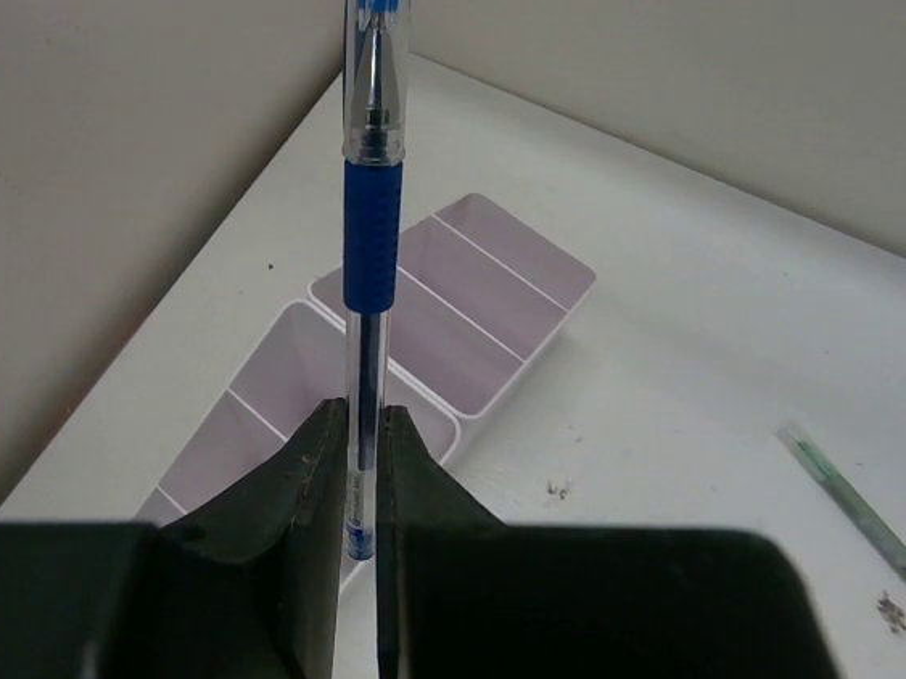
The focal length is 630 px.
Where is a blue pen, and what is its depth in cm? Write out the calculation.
Pixel: (375, 150)
Endpoints: (343, 253), (396, 254)
Span in the image = √((396 - 343)² + (254 - 253)²) = 53 px
Physical span ≈ 1.0 cm
Depth = focal length · physical span / span in the image = 630 · 1.0 / 53 = 11.9 cm
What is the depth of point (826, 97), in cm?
40.0
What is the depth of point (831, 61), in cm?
38.1
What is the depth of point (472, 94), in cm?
51.3
